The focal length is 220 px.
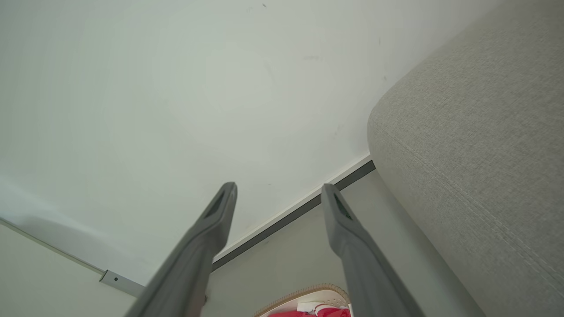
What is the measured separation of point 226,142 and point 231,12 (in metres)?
0.34

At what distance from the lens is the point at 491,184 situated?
187mm

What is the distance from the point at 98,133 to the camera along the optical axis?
64.2 cm

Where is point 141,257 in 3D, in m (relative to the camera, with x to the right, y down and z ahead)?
(-0.629, 0.375, 0.957)

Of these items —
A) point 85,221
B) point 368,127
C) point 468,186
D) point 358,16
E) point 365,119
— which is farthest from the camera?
point 85,221

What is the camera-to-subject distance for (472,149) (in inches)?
8.37

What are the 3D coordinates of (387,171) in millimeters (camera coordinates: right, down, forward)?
(183, -7, 365)

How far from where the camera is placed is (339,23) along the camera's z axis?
0.52m

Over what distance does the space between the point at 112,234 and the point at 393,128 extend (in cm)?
108.5

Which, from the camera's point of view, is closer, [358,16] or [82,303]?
[358,16]

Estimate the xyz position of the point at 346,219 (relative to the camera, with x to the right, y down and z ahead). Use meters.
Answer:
(0.026, 0.018, 0.085)

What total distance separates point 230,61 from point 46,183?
0.79 metres

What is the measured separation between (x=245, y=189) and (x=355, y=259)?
729 mm

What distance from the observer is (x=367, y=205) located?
2.255ft

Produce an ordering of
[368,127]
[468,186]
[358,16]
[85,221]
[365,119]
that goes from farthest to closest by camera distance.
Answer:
[85,221], [365,119], [358,16], [368,127], [468,186]

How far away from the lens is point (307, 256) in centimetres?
71.6

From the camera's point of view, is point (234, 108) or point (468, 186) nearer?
point (468, 186)

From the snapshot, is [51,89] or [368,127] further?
[51,89]

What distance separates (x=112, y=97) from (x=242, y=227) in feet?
2.01

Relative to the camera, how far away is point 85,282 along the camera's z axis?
2.455 ft

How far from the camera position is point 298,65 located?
57.2cm

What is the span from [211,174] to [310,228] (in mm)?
404

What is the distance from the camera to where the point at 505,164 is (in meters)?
0.18
